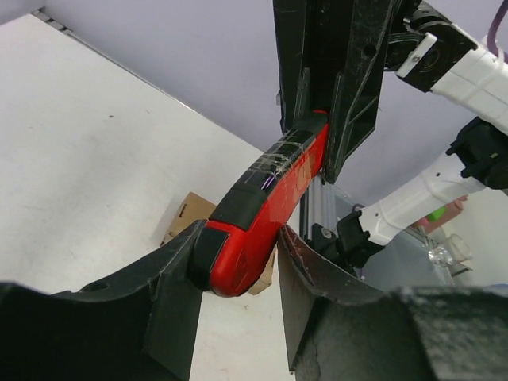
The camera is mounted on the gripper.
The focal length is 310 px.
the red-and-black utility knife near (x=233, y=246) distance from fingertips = 4.0 cm
